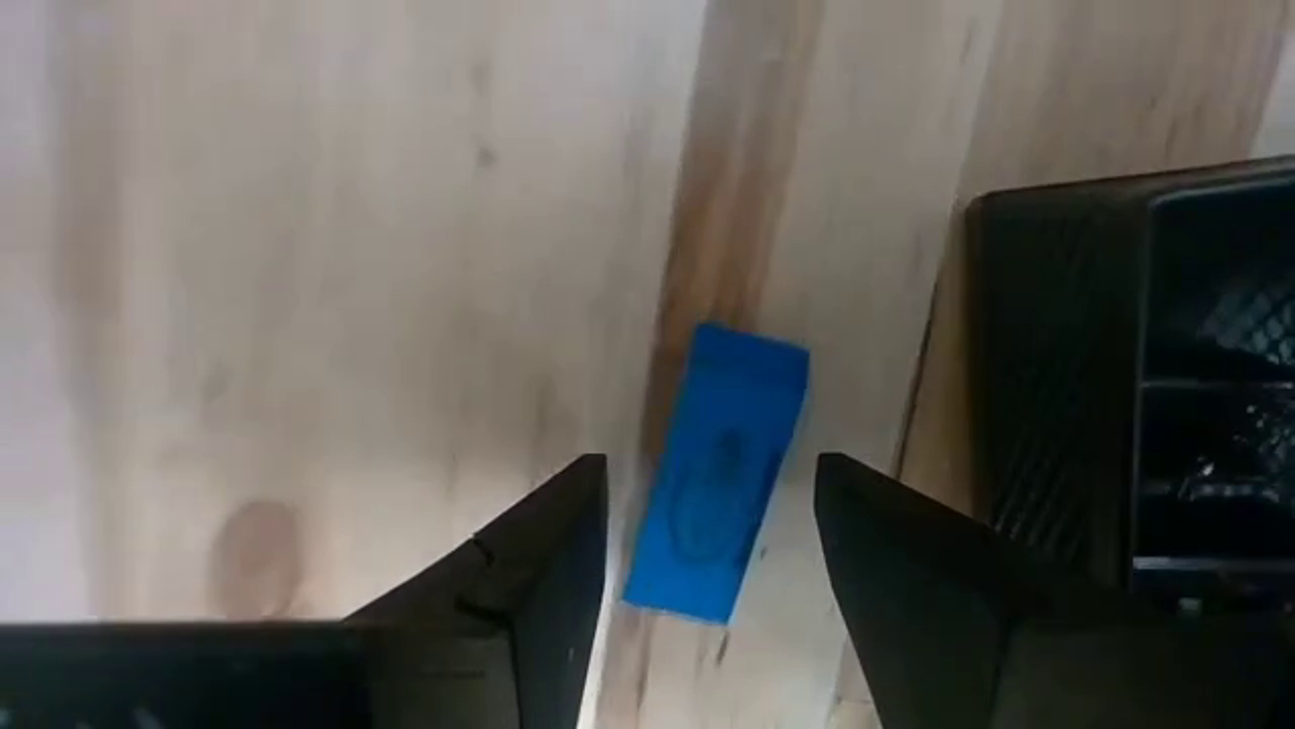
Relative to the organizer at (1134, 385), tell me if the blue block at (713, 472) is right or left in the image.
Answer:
Left
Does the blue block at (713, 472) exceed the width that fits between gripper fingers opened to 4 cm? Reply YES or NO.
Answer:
NO
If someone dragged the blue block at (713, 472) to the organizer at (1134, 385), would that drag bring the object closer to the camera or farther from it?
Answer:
Closer
